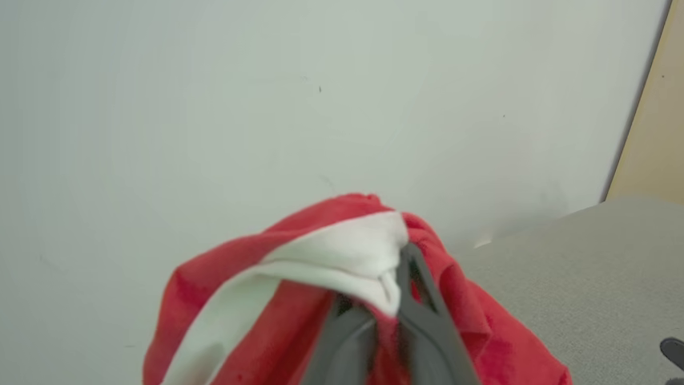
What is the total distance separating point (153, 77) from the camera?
542mm

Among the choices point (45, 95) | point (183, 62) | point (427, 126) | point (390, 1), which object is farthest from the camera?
point (427, 126)

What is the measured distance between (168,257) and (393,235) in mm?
601

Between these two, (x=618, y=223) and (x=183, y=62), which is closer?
(x=183, y=62)

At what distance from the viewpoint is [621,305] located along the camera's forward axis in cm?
52.0

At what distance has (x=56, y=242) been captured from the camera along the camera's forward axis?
20.83 inches

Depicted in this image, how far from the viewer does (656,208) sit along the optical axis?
2.946 feet

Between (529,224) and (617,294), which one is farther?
(529,224)

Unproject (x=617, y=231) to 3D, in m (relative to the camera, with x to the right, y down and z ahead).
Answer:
(0.580, 0.080, 0.761)

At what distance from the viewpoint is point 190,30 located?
1.805 feet

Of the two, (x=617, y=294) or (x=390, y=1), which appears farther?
(x=390, y=1)

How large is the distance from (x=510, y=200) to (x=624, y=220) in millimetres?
359

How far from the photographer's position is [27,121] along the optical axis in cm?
47.9

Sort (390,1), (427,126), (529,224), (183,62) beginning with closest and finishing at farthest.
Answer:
(183,62) < (390,1) < (427,126) < (529,224)

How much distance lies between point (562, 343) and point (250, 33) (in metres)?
0.612

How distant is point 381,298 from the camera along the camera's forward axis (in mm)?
84

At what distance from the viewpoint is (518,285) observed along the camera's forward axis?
1.904 ft

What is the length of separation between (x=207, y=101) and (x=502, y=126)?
29.23 inches

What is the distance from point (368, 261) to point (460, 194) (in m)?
0.957

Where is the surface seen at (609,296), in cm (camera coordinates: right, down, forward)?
(40.8, 15.7, 54.2)

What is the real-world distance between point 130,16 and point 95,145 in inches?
6.55

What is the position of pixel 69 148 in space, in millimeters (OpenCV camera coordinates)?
(-337, -53, 510)

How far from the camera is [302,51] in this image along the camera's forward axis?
0.648 metres
